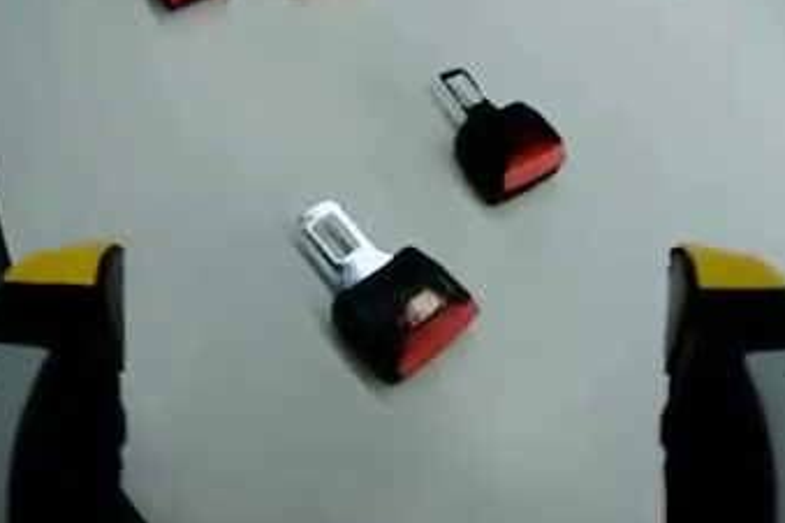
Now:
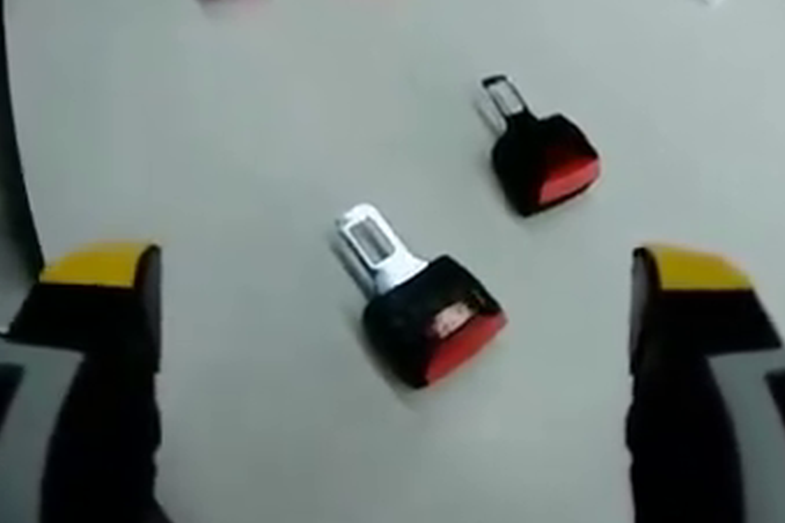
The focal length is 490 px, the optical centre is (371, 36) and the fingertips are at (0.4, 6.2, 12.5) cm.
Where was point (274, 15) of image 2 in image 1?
[231, 23]
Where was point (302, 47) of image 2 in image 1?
[259, 53]
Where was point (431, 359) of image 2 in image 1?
[403, 352]
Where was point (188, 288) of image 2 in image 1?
[154, 289]
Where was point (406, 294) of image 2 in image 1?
[373, 287]
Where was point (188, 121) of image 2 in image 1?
[149, 128]
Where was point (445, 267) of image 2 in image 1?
[411, 258]
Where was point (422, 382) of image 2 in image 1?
[395, 376]
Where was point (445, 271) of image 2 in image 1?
[411, 262]
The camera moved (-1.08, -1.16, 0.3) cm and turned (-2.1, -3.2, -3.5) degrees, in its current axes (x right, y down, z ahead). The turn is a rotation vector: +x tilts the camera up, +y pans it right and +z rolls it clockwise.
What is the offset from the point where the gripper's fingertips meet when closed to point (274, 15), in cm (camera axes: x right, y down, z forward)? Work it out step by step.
In image 1: (231, 23)
Lens distortion: small
With the camera's turn undone = (231, 23) rotated by (2.1, 3.2, 3.5) degrees = (261, -2)
Parallax in y = -2 - 15 = -17 px
Pixels from centre = -2 - 36 = -38 px
Depth = (focal length * move down - pixels from centre * move ahead) / parallax = (490 * (-1.16) - (-38) * 0.3) / (-17) = (-568.4 - (-11.4)) / (-17) = -557 / (-17) = 32.8 cm
Right of the camera = (x - centre x) * depth / focal length = (274 - 371) * 32.8 / 490 = -6.5 cm
Down from the camera = (y - centre y) * depth / focal length = (15 - 36) * 32.8 / 490 = -1.4 cm
Offset = (right, down, depth) - fingertips = (-6.5, -1.4, 32.8) - (0.4, 6.2, 12.5) = (-6.9, -7.6, 20.3) cm
Between the fingers? no
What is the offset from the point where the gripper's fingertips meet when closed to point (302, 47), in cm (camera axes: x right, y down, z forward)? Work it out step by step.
In image 1: (259, 53)
Lens distortion: small
With the camera's turn undone = (259, 53) rotated by (2.1, 3.2, 3.5) degrees = (287, 29)
Parallax in y = 29 - 47 = -18 px
Pixels from centre = 29 - 36 = -7 px
Depth = (focal length * move down - pixels from centre * move ahead) / parallax = (490 * (-1.16) - (-7) * 0.3) / (-18) = (-568.4 - (-2.1)) / (-18) = -566.3 / (-18) = 31.5 cm
Right of the camera = (x - centre x) * depth / focal length = (302 - 371) * 31.5 / 490 = -4.4 cm
Down from the camera = (y - centre y) * depth / focal length = (47 - 36) * 31.5 / 490 = 0.7 cm
Offset = (right, down, depth) - fingertips = (-4.4, 0.7, 31.5) - (0.4, 6.2, 12.5) = (-4.8, -5.5, 19.0) cm
Between the fingers? no
